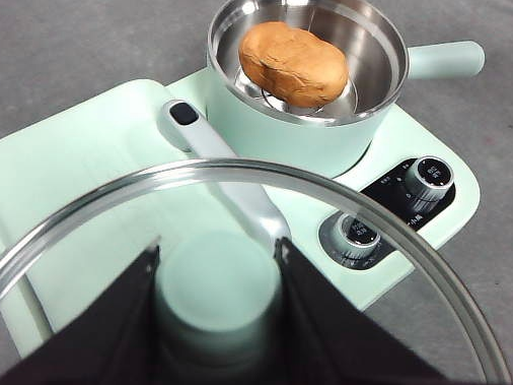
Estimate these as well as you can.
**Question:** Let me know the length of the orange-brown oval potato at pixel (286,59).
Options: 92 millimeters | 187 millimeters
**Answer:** 92 millimeters

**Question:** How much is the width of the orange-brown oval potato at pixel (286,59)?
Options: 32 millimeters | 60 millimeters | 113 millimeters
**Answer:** 60 millimeters

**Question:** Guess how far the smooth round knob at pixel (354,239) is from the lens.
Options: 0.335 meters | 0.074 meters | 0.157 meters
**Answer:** 0.335 meters

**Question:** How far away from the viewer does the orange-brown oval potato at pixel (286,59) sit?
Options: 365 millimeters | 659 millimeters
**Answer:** 365 millimeters

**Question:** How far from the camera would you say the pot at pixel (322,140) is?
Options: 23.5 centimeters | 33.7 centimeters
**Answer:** 33.7 centimeters

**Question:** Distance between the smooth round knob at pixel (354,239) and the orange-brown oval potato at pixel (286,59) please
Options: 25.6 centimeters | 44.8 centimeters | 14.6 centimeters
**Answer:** 14.6 centimeters

